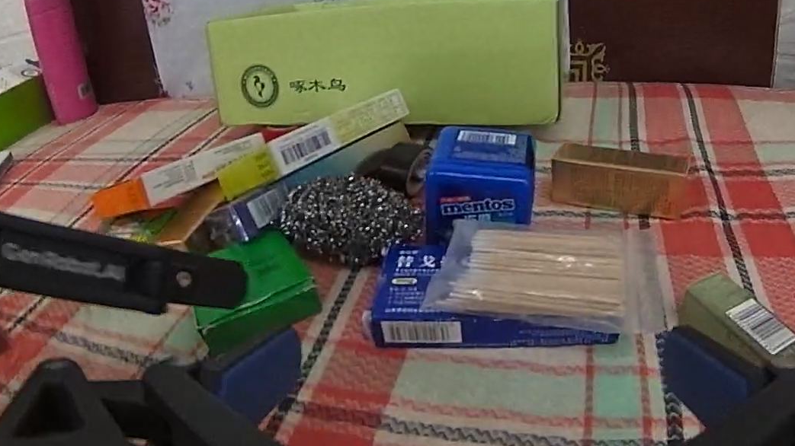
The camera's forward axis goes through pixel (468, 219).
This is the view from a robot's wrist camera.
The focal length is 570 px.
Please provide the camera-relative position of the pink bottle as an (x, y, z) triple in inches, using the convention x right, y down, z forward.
(-20.8, -6.9, 21.5)
